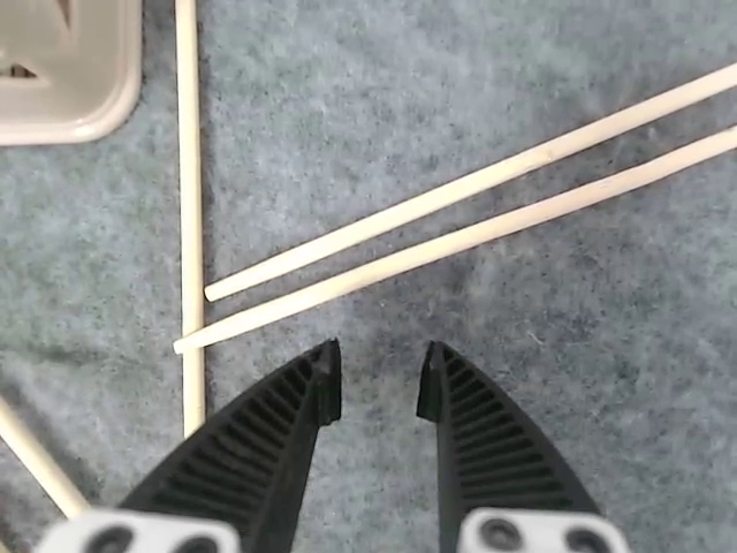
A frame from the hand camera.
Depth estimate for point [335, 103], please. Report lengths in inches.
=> 6.0
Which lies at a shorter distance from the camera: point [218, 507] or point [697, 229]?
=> point [218, 507]
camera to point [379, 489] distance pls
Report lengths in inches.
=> 5.6
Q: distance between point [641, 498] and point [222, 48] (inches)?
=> 6.8
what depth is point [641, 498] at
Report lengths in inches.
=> 5.5
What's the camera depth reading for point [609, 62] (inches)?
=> 5.8
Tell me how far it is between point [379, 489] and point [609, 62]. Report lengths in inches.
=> 5.4
